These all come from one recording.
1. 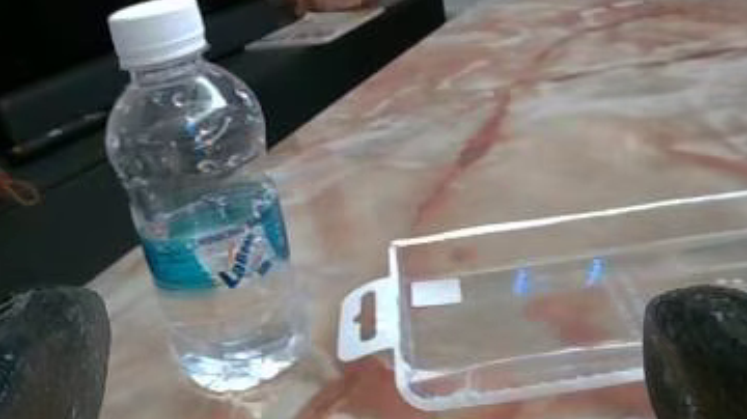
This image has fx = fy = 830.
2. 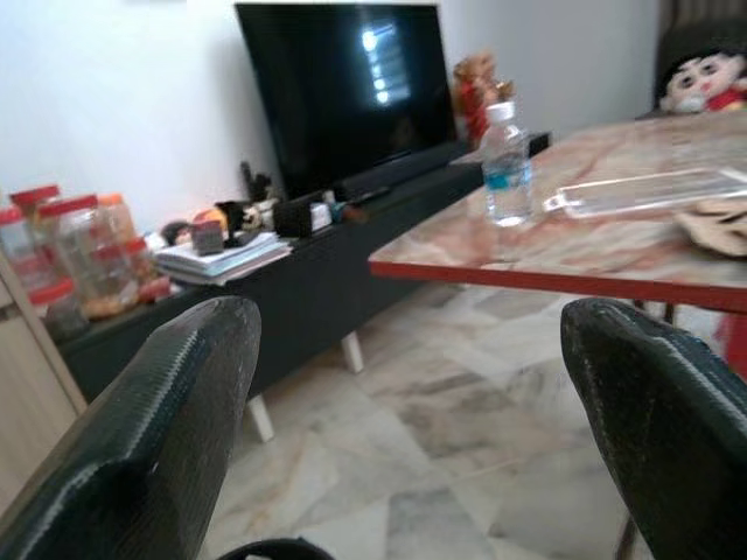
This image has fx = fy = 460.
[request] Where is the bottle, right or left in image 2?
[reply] right
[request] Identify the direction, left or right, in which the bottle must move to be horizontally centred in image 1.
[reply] right
